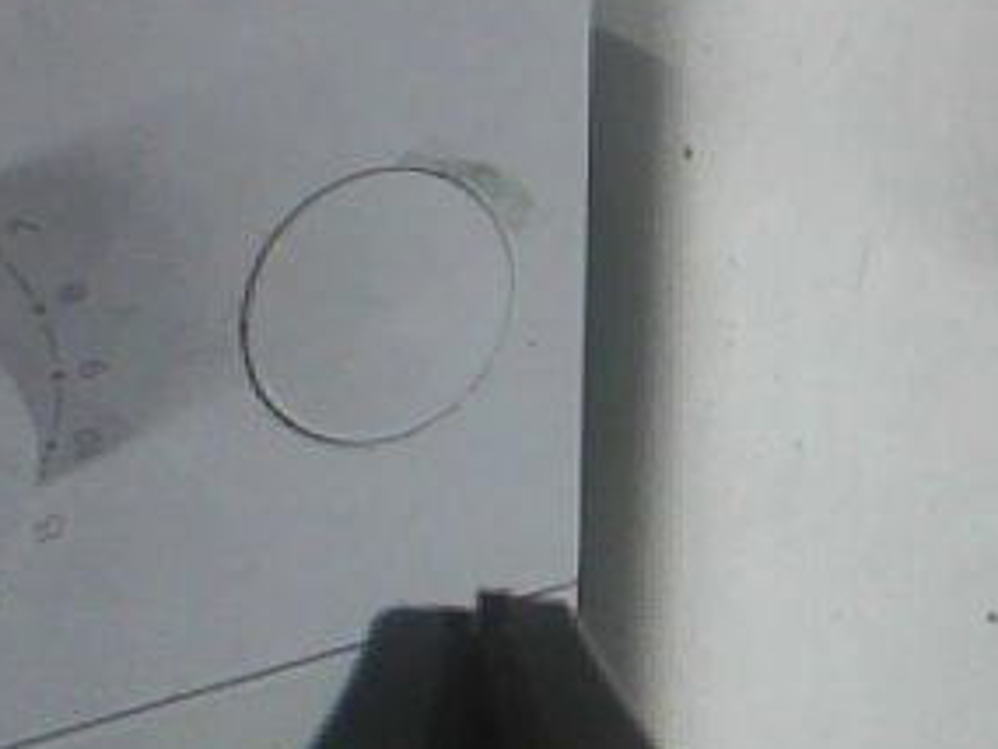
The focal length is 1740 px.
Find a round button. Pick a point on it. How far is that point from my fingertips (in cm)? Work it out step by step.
Where the fingertips would meet: at (468, 732), depth ≈ 12.0 cm
Round button: at (376, 313), depth ≈ 21.0 cm
Forward = object depth − fingertip depth = 21.0 − 12.0 = 9.0 cm
Right of the fingertips ≈ -1.1 cm
Down from the fingertips ≈ -2.7 cm
Total distance = √(forward² + right² + down²) = √(9.0² + (-1.1)² + (-2.7)²) = 9.5 cm
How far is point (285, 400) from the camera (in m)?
0.209
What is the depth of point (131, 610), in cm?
20.9
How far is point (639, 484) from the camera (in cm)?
25.3
